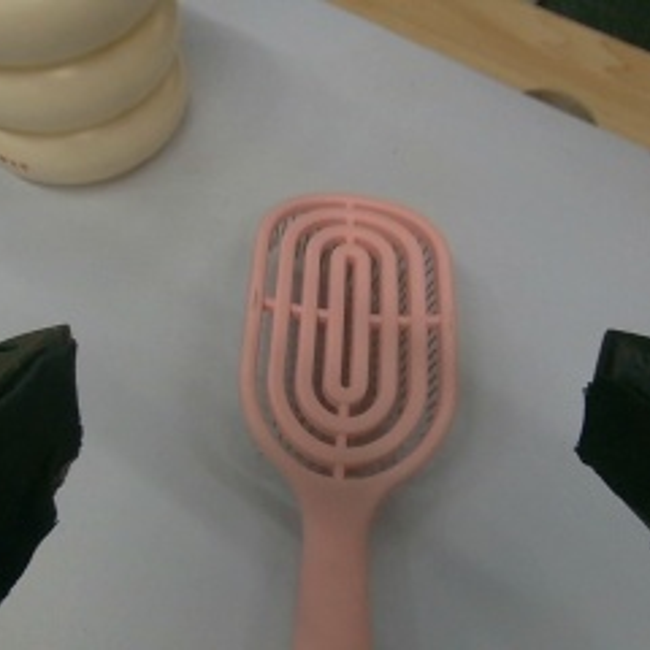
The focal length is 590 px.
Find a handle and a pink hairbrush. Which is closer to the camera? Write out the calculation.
Handle: at (331, 616), depth ≈ 17.2 cm
Pink hairbrush: at (348, 383), depth ≈ 19.9 cm
Compare the depths: 17.2 < 19.9
Closer to the camera: handle
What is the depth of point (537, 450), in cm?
21.9
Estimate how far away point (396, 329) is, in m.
0.202
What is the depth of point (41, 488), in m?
0.078
